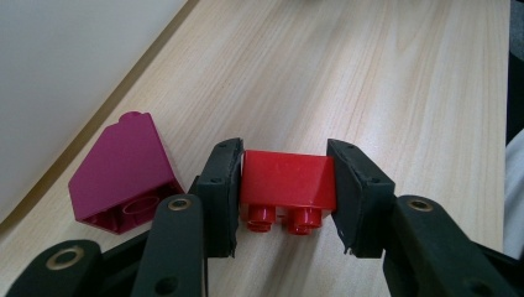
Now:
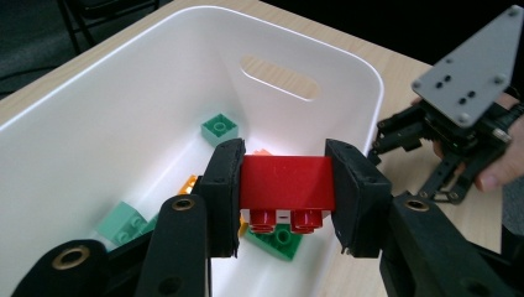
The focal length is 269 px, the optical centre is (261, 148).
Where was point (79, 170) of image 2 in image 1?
out of view
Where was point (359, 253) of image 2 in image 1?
on the gripper
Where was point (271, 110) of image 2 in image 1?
out of view
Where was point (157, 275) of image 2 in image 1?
on the gripper
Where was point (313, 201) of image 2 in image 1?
moved
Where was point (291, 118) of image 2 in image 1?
out of view
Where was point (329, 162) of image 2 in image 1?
on the gripper
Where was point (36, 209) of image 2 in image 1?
out of view
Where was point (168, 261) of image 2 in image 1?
on the gripper
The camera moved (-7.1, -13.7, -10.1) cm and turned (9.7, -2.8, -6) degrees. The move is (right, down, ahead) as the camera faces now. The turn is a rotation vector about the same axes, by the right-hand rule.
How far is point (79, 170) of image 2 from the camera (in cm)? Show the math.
In image 1: out of view, so can't triangulate
Depth by eye ≈ 20.1 cm
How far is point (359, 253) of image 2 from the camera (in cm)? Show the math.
In image 1: it moves with the camera, so can't triangulate
Depth by eye ≈ 7.9 cm
